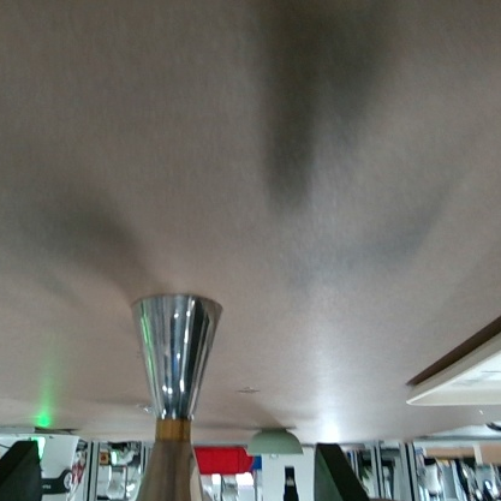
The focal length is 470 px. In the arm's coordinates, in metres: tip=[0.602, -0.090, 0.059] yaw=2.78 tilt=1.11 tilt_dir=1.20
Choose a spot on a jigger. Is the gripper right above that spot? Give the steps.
Jigger: at (176, 347)
Spot straight below the gripper: (177, 469)
Gap right in the picture ≈ -0.002 m
Gap up in the picture ≈ -0.015 m, ignoring height (the point only appears above the landing spot because of the viewpoint)
Picture right, in the arm's axes = (cos(yaw), sin(yaw)) = (cos(2.78), sin(2.78)) = (-0.935, 0.354)
Picture up, in the arm's axes = (-sin(yaw), cos(yaw)) = (-0.354, -0.935)
Move = gap right × picture right + gap up × picture up = -0.002 × (-0.935, 0.354) + (-0.015) × (-0.354, -0.935) = (0.007, 0.013) m
Goal = tip + move = (0.602, -0.090) + (0.007, 0.013) = (0.609, -0.077) m
Distance to move = √(0.007² + 0.013²) = 0.015 m
Lined up (within 0.02 m)? 0.015 < 0.02, so yes
